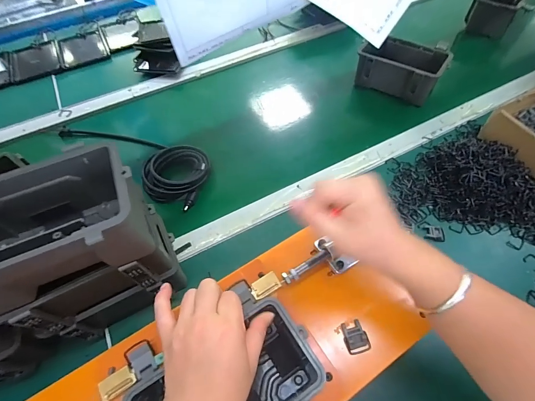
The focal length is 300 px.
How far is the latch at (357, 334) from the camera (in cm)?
32.7
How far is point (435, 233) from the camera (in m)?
0.476
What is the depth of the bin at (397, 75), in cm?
65.8
